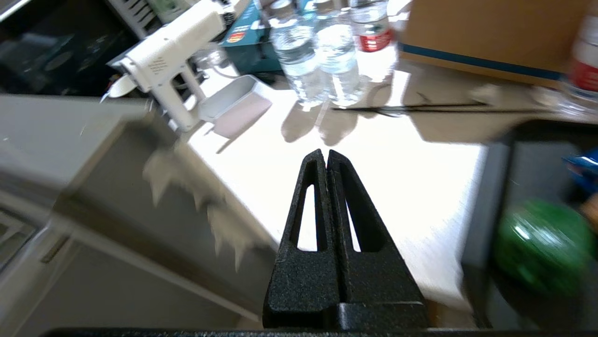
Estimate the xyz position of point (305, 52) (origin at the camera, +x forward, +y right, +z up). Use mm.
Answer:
(518, 8, 197)

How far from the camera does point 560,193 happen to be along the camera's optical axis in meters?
0.359

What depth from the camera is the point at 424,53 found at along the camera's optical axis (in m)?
0.514

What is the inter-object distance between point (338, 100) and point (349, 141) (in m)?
0.097

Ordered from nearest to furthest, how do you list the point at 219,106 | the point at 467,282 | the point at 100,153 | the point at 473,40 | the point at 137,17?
the point at 100,153, the point at 467,282, the point at 473,40, the point at 219,106, the point at 137,17

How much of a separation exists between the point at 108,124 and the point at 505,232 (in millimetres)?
355

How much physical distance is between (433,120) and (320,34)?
0.769 feet

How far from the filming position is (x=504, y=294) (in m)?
0.318

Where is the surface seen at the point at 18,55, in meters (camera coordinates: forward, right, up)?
(0.720, -0.677, 0.268)

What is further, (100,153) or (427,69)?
(427,69)

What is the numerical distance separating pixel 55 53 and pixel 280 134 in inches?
27.24

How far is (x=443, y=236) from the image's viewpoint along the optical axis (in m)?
0.380

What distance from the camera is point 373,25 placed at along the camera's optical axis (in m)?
0.515

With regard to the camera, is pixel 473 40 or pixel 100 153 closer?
pixel 100 153

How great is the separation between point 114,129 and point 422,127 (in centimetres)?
44.6

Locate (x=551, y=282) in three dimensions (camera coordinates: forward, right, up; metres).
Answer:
(0.282, 0.237, -0.108)

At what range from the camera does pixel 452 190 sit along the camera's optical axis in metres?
0.412

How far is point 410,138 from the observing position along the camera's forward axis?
0.481 m

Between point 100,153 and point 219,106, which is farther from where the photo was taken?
point 219,106

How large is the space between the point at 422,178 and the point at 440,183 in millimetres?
25

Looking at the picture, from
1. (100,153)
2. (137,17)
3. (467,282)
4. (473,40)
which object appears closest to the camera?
(100,153)

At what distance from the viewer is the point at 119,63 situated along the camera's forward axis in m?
0.581

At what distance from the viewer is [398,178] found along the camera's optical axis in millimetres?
446
